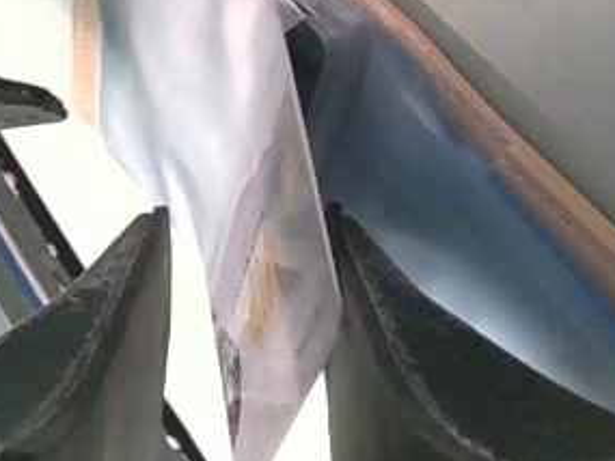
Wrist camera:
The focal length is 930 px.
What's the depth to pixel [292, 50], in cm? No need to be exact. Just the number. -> 14
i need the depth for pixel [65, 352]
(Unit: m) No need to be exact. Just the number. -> 0.09
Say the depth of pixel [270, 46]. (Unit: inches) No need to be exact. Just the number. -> 6
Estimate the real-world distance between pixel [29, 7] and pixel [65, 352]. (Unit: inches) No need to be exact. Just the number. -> 7
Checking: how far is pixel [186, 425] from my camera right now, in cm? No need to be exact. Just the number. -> 31
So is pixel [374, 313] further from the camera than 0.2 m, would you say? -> no
